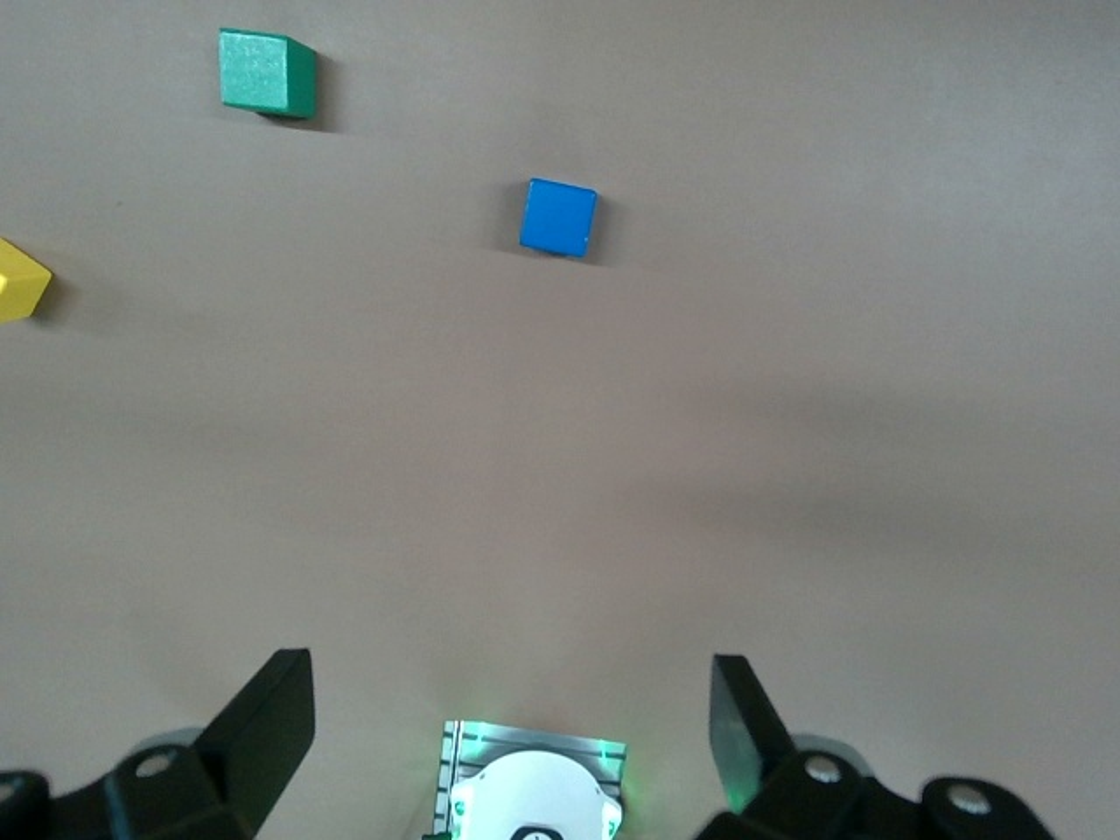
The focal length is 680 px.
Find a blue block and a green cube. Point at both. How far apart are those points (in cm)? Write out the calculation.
Blue block: at (557, 209), depth ~ 49.9 cm
Green cube: at (266, 69), depth ~ 46.9 cm
Difference across the image ~ 22.2 cm
Depth difference = 49.9 - 46.9 = 3.0 cm
Distance = sqrt(difference across the image**2 + depth difference**2) = sqrt(22.2**2 + 3.0**2) = 22.4 cm
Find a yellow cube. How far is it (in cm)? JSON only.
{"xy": [25, 279], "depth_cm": 54.3}
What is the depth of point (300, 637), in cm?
68.0
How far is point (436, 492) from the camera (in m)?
0.626
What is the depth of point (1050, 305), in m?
0.561
